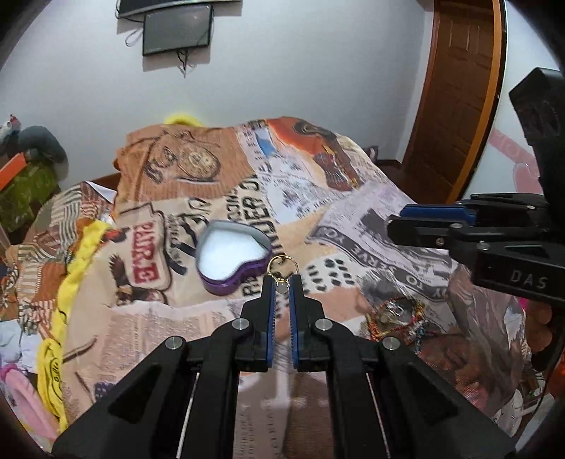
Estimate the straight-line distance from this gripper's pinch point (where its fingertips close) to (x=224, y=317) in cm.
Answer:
13.1

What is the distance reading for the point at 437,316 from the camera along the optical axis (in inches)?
6.77

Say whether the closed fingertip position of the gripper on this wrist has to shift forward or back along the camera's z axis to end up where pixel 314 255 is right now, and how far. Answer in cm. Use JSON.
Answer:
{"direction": "forward", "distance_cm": 12.9}

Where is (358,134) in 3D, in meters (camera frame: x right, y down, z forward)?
(0.658, -0.815, 1.695)

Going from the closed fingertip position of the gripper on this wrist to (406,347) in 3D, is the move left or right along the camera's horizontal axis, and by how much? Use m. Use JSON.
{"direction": "right", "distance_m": 0.044}

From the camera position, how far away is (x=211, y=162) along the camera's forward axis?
0.56 meters

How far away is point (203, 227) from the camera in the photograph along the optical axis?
31.1 centimetres

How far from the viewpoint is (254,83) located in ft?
3.76

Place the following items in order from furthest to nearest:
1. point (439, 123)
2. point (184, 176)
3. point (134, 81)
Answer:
point (439, 123) > point (134, 81) > point (184, 176)

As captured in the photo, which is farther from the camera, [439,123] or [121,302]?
[439,123]

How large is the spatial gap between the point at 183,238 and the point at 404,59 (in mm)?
2166

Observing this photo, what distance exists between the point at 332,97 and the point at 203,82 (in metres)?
0.92

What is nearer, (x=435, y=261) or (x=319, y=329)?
(x=319, y=329)

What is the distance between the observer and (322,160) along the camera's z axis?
601mm

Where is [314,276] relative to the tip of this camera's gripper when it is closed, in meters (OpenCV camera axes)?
(0.034, 0.018, 0.099)

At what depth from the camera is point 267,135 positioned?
0.72m

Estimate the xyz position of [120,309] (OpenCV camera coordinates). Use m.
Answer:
(-0.205, 0.103, 0.201)

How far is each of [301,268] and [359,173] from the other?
400 millimetres

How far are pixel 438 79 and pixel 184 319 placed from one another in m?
2.30

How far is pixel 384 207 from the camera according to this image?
38.1cm

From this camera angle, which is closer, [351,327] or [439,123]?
[351,327]

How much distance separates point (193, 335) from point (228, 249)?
119mm

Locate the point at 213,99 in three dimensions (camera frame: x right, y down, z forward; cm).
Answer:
(-43.3, -79.3, 112.1)

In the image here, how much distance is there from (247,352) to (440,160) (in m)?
2.12

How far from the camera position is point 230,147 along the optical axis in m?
0.65

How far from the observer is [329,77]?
1.26 m

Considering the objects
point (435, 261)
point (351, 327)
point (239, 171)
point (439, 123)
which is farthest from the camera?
point (439, 123)
